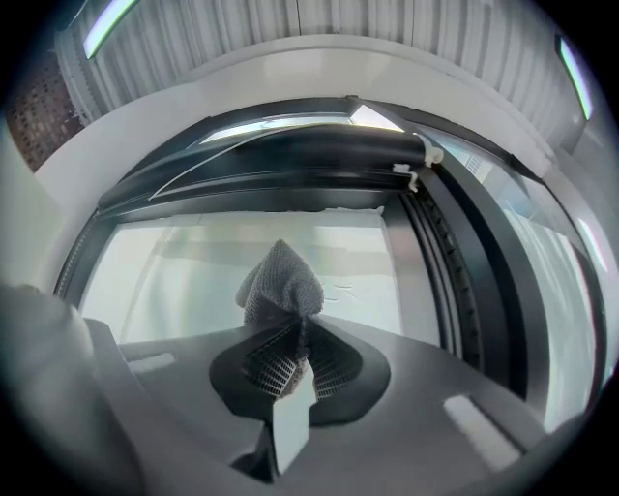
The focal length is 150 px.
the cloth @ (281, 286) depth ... 4.1 inches
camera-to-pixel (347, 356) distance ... 2.5 inches
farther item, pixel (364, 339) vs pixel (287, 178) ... pixel (287, 178)
